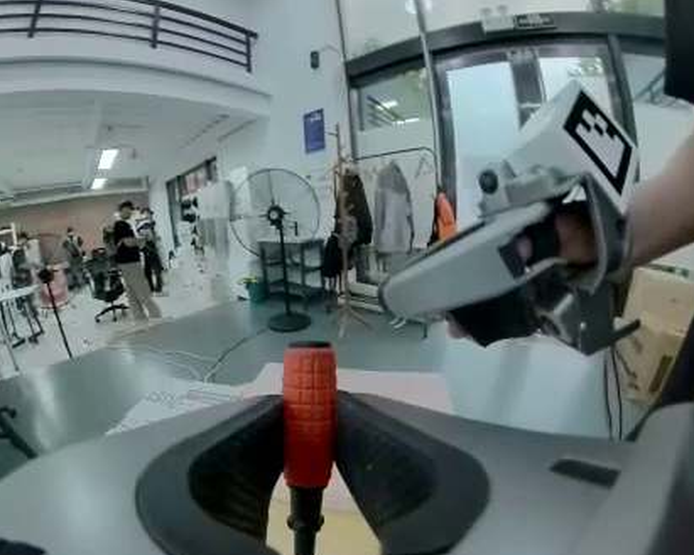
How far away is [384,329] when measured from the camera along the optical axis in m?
2.258

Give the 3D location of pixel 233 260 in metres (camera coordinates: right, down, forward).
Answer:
(-1.474, -0.224, 3.102)

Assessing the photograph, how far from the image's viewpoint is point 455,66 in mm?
1994

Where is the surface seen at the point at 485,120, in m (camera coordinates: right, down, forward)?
(1.331, -1.439, 2.054)

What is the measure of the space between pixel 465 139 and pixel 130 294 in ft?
14.310

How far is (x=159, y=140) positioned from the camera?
3.235 metres

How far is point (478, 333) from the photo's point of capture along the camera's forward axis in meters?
0.175

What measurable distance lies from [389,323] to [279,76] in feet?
10.298

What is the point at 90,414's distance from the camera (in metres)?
0.968

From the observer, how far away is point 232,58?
2.385 meters

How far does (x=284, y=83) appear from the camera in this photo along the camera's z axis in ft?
8.378

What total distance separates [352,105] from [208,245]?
8.392ft

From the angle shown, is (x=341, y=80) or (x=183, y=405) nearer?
(x=183, y=405)

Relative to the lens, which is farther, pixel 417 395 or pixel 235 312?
pixel 235 312

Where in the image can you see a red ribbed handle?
(311, 414)

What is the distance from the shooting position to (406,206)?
2209 millimetres

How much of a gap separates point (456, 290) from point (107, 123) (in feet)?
14.045

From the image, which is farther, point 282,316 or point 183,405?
point 282,316
